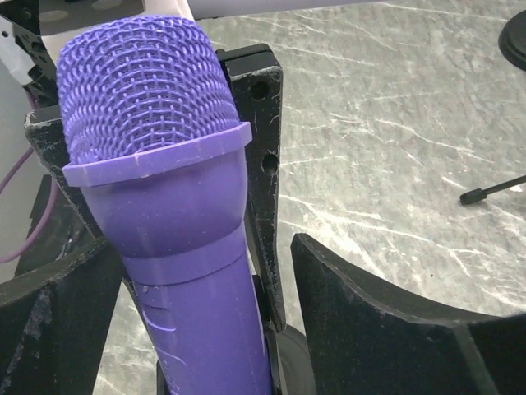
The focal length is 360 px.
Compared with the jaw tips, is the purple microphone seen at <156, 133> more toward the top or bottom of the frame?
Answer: top
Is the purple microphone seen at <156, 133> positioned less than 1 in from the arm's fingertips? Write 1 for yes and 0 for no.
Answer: 0
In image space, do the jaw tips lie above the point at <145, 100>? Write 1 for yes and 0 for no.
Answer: 0
